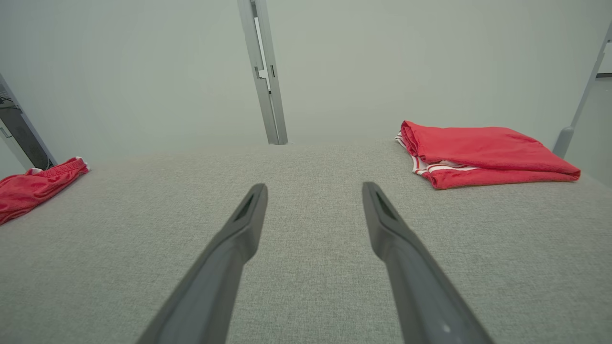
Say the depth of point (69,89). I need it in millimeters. 856mm
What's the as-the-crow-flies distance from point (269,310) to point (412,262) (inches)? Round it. 7in
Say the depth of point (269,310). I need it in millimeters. 205mm
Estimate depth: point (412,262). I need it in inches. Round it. 3in
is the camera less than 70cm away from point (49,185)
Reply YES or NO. YES
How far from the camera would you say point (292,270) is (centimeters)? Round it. 23cm
